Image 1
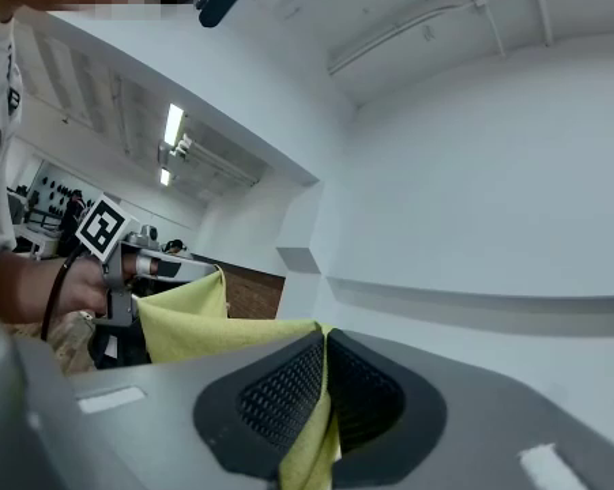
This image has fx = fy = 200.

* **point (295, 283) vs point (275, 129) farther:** point (295, 283)
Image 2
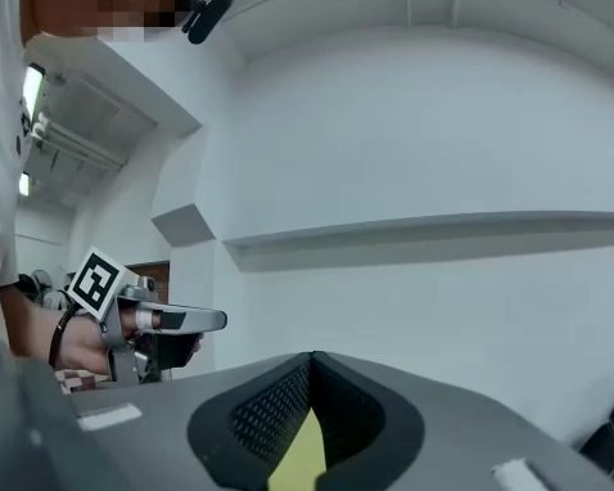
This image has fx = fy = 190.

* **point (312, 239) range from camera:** 914 millimetres
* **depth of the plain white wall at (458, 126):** 628 millimetres
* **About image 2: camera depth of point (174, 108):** 791 millimetres
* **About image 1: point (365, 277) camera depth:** 1067 millimetres
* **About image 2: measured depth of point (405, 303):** 712 millimetres
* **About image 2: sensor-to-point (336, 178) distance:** 768 millimetres
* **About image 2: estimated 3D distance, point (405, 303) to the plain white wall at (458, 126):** 800 millimetres
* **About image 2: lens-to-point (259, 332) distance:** 921 millimetres
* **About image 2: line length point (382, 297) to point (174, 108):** 1380 millimetres
